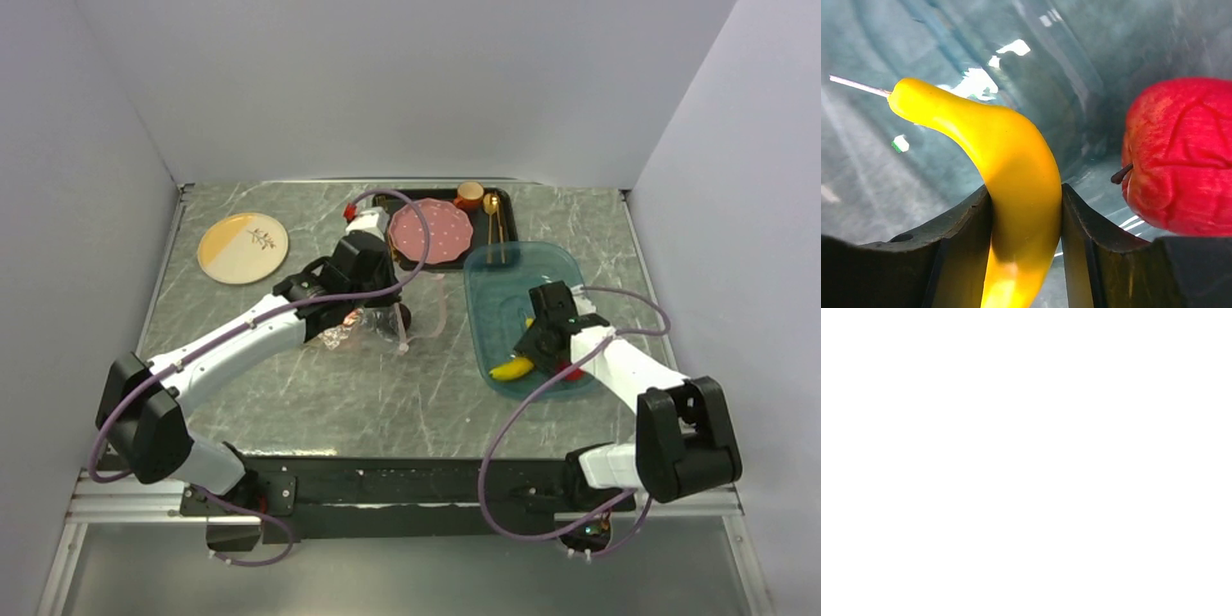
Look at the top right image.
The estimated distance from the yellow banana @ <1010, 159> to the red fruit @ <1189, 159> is 6cm.
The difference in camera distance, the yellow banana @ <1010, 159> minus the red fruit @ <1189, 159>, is 2cm.
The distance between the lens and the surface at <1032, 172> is 11cm.
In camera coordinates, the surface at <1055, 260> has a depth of 21cm.
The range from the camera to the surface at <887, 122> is 19cm.
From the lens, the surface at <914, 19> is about 15cm away.
